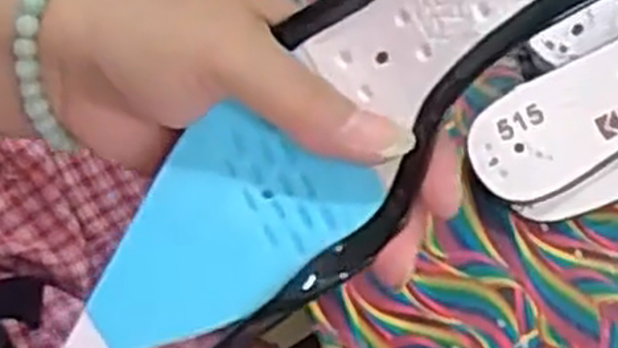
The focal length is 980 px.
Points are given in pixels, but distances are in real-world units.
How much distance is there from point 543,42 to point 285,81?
184 mm

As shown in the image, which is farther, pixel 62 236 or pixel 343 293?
pixel 62 236

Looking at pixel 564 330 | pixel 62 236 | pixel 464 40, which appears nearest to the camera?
pixel 464 40

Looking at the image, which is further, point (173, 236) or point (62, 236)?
point (62, 236)

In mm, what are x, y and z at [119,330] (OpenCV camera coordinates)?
(-59, 49, 314)

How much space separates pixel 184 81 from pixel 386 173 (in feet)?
0.232

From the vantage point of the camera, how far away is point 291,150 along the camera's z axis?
12.58 inches

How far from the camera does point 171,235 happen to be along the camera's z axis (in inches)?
12.57

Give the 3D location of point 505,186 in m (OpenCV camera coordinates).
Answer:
(0.086, 0.005, 0.425)

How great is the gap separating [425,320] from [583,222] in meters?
0.084

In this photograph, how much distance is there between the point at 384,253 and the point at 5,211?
0.927 ft

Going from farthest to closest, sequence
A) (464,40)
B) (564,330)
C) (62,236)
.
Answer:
(62,236), (564,330), (464,40)

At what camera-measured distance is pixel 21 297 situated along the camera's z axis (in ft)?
1.551

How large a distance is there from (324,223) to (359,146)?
0.096 ft

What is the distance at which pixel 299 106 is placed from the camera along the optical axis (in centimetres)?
30.2

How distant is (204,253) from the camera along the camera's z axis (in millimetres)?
319

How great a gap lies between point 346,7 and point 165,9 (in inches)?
2.27

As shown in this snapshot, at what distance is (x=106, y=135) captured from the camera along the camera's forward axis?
1.108ft

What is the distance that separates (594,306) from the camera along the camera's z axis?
42.7cm

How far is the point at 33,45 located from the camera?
0.323 m

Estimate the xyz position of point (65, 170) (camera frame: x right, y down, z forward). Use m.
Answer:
(-0.127, -0.002, 0.523)

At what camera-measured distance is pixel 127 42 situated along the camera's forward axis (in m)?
0.308

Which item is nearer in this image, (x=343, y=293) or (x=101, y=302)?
(x=101, y=302)
